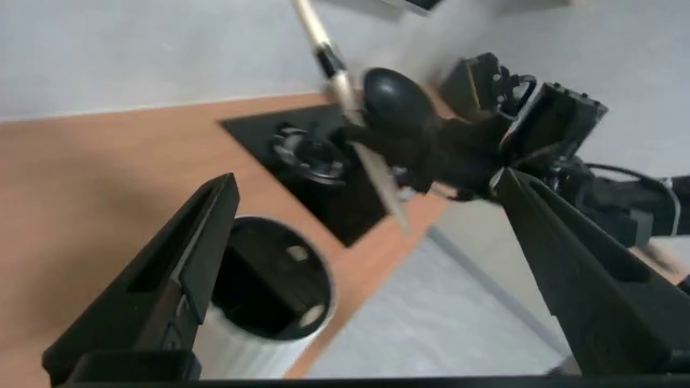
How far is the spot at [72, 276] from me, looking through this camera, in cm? 42.5 centimetres from the camera.
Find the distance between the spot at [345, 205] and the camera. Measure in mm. The depth is 843 millimetres.
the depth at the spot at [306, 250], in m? Depth: 0.377 metres.
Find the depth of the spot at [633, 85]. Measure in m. The spot at [633, 85] sits about 1.785 metres away.
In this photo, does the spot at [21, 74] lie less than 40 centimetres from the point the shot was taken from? No
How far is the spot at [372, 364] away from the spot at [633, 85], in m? Close to 1.919 metres.
